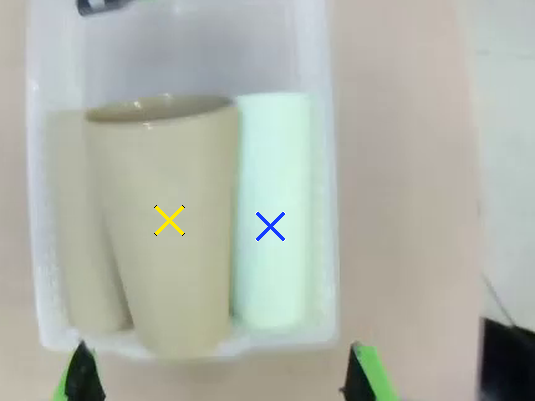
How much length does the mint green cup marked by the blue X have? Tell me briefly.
It measures roughly 15.9 cm.

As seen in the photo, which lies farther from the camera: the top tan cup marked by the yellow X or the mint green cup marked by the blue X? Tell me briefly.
That would be the mint green cup.

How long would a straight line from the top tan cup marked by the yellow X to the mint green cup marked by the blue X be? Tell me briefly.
Straight line: 7.2 cm.

